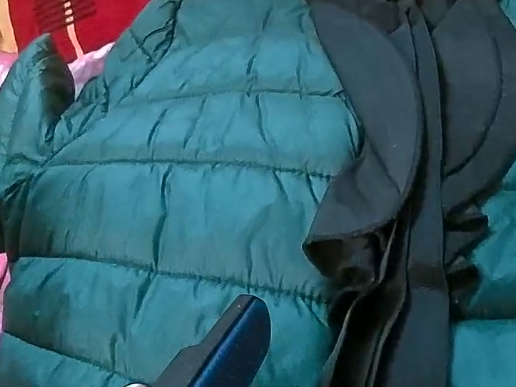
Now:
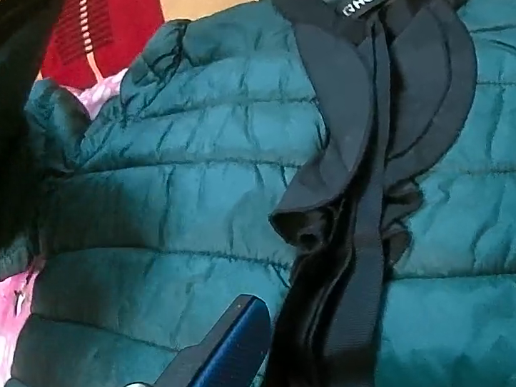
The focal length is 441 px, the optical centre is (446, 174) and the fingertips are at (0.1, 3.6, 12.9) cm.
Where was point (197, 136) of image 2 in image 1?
[198, 129]
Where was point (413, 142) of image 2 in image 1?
[469, 155]
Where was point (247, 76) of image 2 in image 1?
[256, 60]
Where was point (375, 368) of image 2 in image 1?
out of view
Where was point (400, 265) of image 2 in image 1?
[467, 304]
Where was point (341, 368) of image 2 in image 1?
out of view
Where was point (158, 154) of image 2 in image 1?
[149, 148]
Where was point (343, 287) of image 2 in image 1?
[400, 330]
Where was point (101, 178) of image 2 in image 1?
[79, 173]
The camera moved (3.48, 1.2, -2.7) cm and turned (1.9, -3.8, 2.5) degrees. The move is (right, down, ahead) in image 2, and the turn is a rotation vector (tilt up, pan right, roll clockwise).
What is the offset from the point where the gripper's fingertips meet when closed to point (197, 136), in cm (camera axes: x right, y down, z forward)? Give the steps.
In image 1: (198, 129)
Lens distortion: too large to triangulate
Depth by eye ~ 21.9 cm
Right of the camera ~ -14.0 cm
Down from the camera ~ -2.2 cm
From the fingertips = (right, down, depth) - fingertips = (-14.0, -2.2, 21.9) - (0.1, 3.6, 12.9) = (-14.1, -5.8, 9.0) cm
Between the fingers? no
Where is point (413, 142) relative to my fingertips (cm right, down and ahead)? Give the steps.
In image 1: (469, 155)
Lens distortion: small
With the camera's turn undone = (469, 155) rotated by (-1.9, 3.8, -2.5) degrees = (498, 168)
Shift in x = 498 - 413 = 85 px
Pixels from centre = 498 - 446 = 52 px
Depth = (focal length * move right - pixels from centre * move ahead) / shift = (441 * 3.48 - 52 * (-2.7)) / 85 = (1534.68 - (-140.4)) / 85 = 1675.08 / 85 = 19.7 cm
Right of the camera = (x - centre x) * depth / focal length = (413 - 446) * 19.7 / 441 = -1.5 cm
Down from the camera = (y - centre y) * depth / focal length = (142 - 174) * 19.7 / 441 = -1.4 cm
From the fingertips = (right, down, depth) - fingertips = (-1.5, -1.4, 19.7) - (0.1, 3.6, 12.9) = (-1.6, -5.0, 6.8) cm
Between the fingers? no
